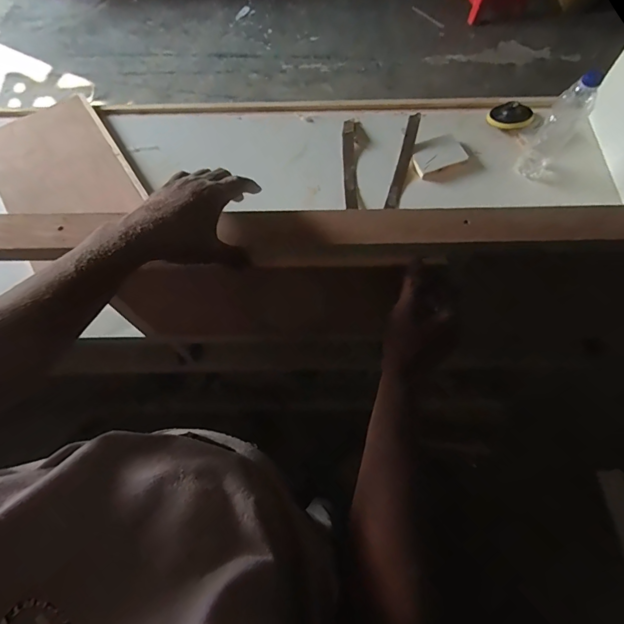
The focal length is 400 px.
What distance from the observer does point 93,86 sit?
223.4 centimetres

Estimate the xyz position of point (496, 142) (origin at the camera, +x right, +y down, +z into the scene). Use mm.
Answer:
(416, -383, 904)

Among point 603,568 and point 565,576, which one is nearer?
point 603,568

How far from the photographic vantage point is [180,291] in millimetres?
722

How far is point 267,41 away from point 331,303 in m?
2.31

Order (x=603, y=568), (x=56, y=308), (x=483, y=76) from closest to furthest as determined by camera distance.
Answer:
(x=56, y=308) → (x=603, y=568) → (x=483, y=76)

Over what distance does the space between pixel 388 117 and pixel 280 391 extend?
2.841 feet

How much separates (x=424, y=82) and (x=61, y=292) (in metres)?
2.20

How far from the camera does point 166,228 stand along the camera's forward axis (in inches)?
14.89

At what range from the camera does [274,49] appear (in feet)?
8.02

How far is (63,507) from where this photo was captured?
0.24 metres

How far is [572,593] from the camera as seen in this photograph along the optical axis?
1.35 metres

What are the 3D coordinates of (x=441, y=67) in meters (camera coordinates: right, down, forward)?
(0.690, -1.299, 2.128)

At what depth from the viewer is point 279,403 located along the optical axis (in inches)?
51.87

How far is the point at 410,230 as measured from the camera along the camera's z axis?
454 millimetres

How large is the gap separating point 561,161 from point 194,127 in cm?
83.1

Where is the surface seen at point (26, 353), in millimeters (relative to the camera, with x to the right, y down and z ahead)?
(-255, 37, 358)

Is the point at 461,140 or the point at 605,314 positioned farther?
the point at 461,140

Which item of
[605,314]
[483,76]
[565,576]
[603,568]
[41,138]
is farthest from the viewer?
[483,76]

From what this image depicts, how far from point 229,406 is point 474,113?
1082mm

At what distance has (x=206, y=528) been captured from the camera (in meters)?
0.29

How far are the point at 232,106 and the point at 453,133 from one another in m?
0.53

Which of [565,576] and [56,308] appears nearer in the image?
[56,308]
